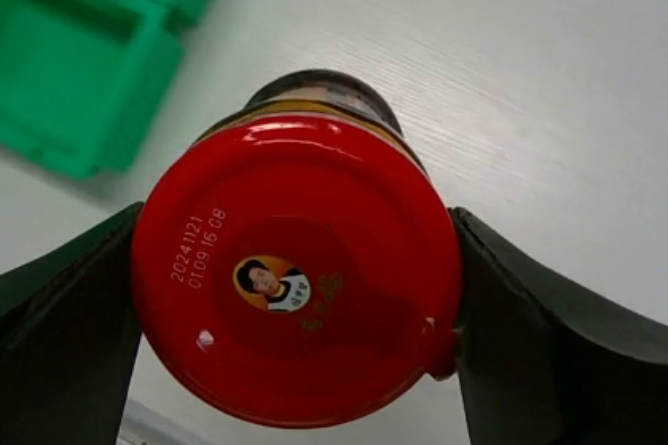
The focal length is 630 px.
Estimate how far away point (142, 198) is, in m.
0.45
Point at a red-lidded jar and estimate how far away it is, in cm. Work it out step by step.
Location: (298, 252)
Opposite edges: (221, 122), (366, 413)
Size in the image = √((366 - 221)² + (413 - 122)²) = 325 px
Real size ≈ 6.3 cm
Depth = focal length · real size / size in the image = 630 · 6.3 / 325 = 12.2 cm
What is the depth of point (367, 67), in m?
0.45
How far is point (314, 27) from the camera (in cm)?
45.6
